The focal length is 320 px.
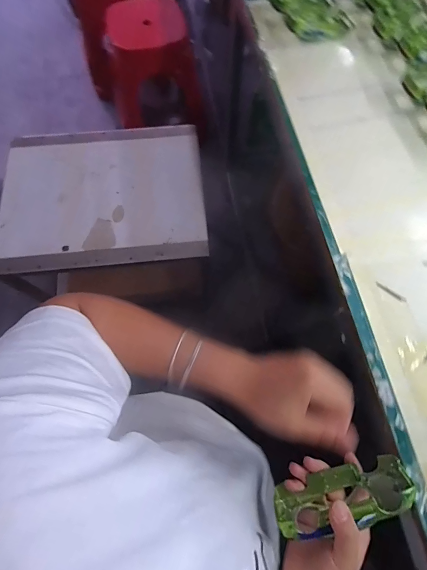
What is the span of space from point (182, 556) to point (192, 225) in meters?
0.647

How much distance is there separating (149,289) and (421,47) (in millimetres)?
890

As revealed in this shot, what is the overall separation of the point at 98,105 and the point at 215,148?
30.13 inches

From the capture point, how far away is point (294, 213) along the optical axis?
0.518 m

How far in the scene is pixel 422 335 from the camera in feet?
1.272

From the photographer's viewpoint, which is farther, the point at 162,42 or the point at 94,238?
the point at 162,42

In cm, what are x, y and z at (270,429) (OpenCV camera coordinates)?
(4.9, 12.1, 27.6)

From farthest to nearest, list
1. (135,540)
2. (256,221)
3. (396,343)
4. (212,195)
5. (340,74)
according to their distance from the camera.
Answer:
1. (212,195)
2. (256,221)
3. (340,74)
4. (396,343)
5. (135,540)

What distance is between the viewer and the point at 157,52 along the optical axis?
1.091 metres

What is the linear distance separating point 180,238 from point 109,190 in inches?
8.96

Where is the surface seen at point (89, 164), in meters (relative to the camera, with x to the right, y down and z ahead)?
(-0.321, -0.314, 0.814)

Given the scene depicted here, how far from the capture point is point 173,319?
43.71 inches

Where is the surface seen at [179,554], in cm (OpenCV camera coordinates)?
(-1.9, 15.2, 18.9)

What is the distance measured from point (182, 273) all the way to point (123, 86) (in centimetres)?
73.2

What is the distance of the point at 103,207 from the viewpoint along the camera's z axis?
78.1cm

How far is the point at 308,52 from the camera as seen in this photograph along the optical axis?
0.538 metres

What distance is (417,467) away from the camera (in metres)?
0.344

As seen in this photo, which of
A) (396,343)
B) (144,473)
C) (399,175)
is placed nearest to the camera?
(144,473)

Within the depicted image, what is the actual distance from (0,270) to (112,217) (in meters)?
0.278

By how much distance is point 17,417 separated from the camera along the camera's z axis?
0.165 metres

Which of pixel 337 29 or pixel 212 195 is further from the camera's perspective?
pixel 212 195

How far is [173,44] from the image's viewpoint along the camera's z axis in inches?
42.91
